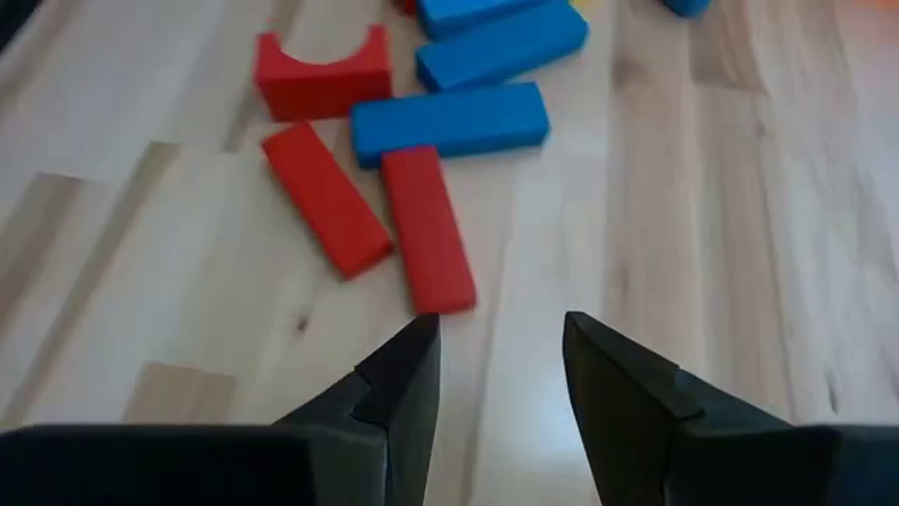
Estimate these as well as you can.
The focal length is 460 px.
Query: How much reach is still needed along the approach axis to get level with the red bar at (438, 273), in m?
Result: 0.072 m in the pointing direction.
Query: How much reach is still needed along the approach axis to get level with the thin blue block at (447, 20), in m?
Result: 0.167 m in the pointing direction.
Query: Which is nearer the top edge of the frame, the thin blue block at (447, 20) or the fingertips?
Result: The thin blue block at (447, 20) is closer to the top edge than the fingertips.
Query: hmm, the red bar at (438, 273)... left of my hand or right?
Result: For the red bar at (438, 273), it's left.
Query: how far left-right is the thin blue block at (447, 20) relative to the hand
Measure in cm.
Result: Something like 1.7 cm to the left.
